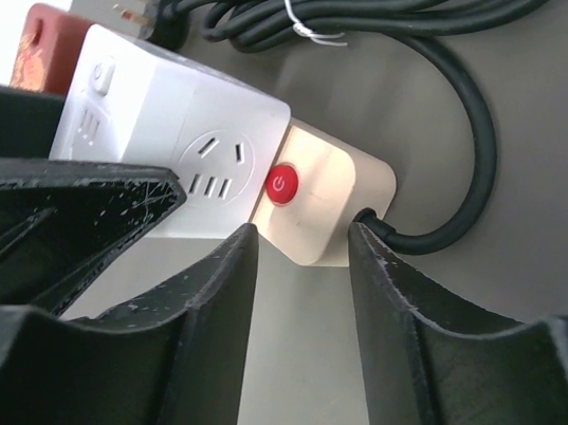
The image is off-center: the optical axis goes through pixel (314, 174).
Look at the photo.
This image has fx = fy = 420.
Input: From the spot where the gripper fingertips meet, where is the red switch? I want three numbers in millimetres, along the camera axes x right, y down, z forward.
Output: -8, -17, 9
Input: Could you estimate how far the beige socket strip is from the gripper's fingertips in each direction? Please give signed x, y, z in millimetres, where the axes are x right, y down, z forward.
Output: 6, -12, 0
